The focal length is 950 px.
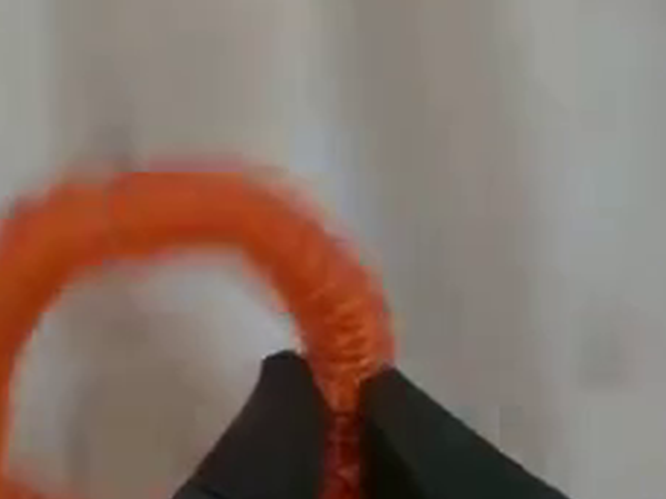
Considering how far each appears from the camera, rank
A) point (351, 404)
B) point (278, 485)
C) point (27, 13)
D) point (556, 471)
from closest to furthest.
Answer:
1. point (278, 485)
2. point (351, 404)
3. point (27, 13)
4. point (556, 471)

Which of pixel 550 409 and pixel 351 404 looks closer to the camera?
pixel 351 404

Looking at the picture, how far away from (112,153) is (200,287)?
0.024 meters

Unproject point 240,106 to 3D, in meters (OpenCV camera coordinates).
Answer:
(-0.015, -0.022, 0.148)

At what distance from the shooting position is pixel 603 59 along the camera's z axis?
0.170 m

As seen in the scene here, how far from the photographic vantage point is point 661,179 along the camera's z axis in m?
0.171

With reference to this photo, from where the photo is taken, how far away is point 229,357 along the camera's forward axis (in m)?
0.142

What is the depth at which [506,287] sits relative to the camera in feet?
0.522

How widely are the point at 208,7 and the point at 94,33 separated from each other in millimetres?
19

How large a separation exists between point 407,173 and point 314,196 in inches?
0.65

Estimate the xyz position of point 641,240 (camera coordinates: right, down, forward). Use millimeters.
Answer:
(52, -2, 168)

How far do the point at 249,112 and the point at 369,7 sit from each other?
2.8cm

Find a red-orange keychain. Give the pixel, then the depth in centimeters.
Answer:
(141, 374), 13.8 centimeters

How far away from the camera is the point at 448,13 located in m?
0.161

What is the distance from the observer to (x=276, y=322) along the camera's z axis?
14.4cm

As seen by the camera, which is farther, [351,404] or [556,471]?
[556,471]

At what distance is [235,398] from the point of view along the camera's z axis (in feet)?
0.465

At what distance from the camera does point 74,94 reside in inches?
5.48
